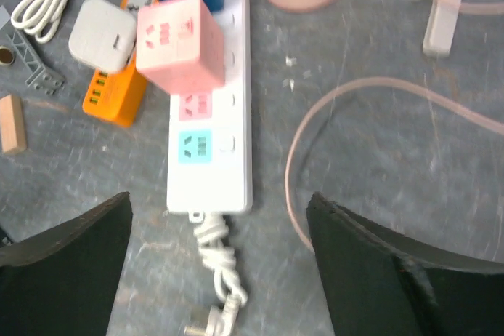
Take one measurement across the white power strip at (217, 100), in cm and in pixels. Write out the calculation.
Real span ~ 7.9 cm
Endpoints: (171, 100), (250, 100)
Span in pixels = 250 - 171 = 79 px
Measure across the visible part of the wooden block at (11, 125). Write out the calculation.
Real span ~ 7.8 cm
Endpoints: (8, 95), (15, 153)
Span in pixels = sqrt((15 - 8)**2 + (153 - 95)**2) = 58 px
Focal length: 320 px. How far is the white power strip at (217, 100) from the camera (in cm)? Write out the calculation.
Depth = focal length * real span / span in pixels = 320 * 7.9 / 79 = 32.0 cm
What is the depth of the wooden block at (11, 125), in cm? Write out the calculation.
Depth = focal length * real span / span in pixels = 320 * 7.8 / 58 = 43.0 cm
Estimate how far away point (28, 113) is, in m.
0.41
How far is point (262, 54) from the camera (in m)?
0.33
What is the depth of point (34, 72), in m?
0.38
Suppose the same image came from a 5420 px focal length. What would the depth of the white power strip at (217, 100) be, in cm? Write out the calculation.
Depth = focal length * real span / span in pixels = 5420 * 7.9 / 79 = 542.0 cm
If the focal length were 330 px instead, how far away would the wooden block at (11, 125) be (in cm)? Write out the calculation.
Depth = focal length * real span / span in pixels = 330 * 7.8 / 58 = 44.4 cm
